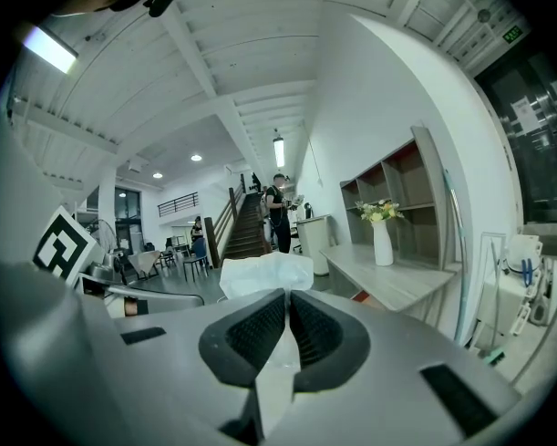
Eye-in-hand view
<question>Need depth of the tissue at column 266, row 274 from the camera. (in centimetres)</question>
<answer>11.4 centimetres</answer>
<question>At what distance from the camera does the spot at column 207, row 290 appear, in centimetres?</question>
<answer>192.9 centimetres</answer>
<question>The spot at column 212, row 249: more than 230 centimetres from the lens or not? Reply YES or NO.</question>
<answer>YES</answer>
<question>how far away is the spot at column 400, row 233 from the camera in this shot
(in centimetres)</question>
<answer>57.7 centimetres</answer>
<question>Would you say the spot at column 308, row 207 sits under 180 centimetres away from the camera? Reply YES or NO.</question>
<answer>NO</answer>
